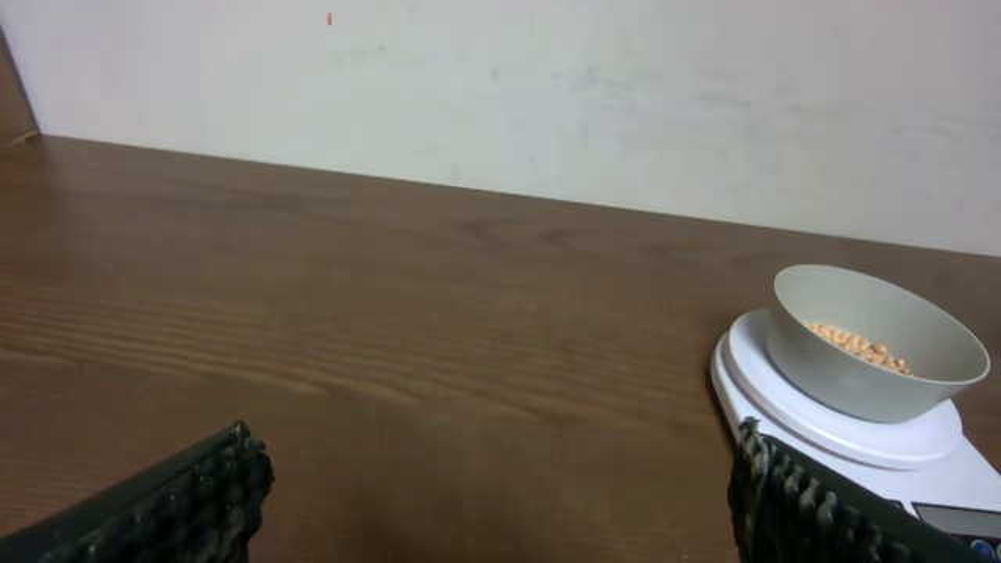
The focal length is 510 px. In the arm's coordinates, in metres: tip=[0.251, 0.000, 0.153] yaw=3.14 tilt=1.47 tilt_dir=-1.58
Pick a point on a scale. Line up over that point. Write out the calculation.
Scale: at (912, 460)
Going straight down, the gripper lands: below the picture
Gap right in the picture ≈ 0.249 m
Gap up in the picture ≈ 0.127 m
Picture right, in the arm's axes = (cos(yaw), sin(yaw)) = (cos(3.14), sin(3.14)) = (-1.000, 0.002)
Picture up, in the arm's axes = (-sin(yaw), cos(yaw)) = (-0.002, -1.000)
Move = gap right * picture right + gap up * picture up = 0.249 * (-1.000, 0.002) + 0.127 * (-0.002, -1.000) = (-0.249, -0.127) m
Target = tip + move = (0.251, 0.000) + (-0.249, -0.127) = (0.002, -0.127) m
Length of the move = sqrt((-0.249)^2 + (-0.127)^2) = 0.280 m
Already lined up (within 0.02 m)? 0.280 >= 0.02, so no
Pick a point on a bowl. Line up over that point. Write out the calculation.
Bowl: at (825, 294)
Going straight down, the gripper lands: below the picture
Gap right in the picture ≈ 0.243 m
Gap up in the picture ≈ 0.240 m
Picture right, in the arm's axes = (cos(yaw), sin(yaw)) = (cos(3.14), sin(3.14)) = (-1.000, 0.002)
Picture up, in the arm's axes = (-sin(yaw), cos(yaw)) = (-0.002, -1.000)
Move = gap right * picture right + gap up * picture up = 0.243 * (-1.000, 0.002) + 0.240 * (-0.002, -1.000) = (-0.243, -0.240) m
Target = tip + move = (0.251, 0.000) + (-0.243, -0.240) = (0.008, -0.240) m
Length of the move = sqrt((-0.243)^2 + (-0.240)^2) = 0.342 m
Already lined up (within 0.02 m)? 0.342 >= 0.02, so no
